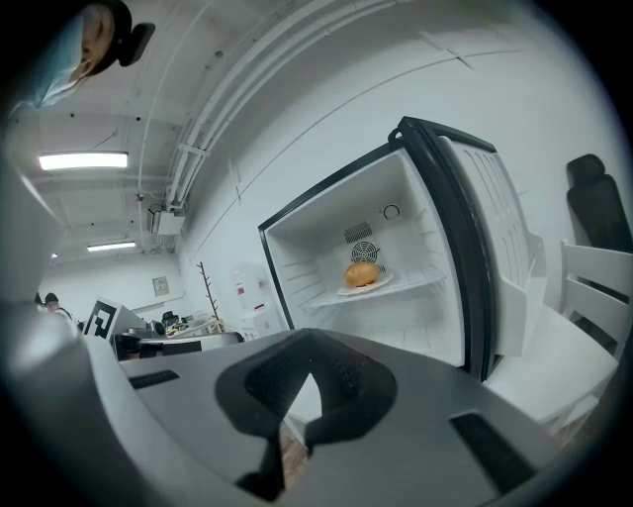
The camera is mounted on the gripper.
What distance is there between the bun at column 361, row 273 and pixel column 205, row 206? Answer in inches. It's about 107.8 in.
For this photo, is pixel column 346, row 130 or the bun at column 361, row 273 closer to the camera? The closer one is the bun at column 361, row 273.
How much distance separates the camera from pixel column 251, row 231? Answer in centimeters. That's 150.0 cm.
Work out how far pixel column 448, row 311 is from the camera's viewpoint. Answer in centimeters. That's 24.0 cm.
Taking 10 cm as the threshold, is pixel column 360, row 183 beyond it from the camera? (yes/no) yes
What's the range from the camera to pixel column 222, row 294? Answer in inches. About 79.3 in.
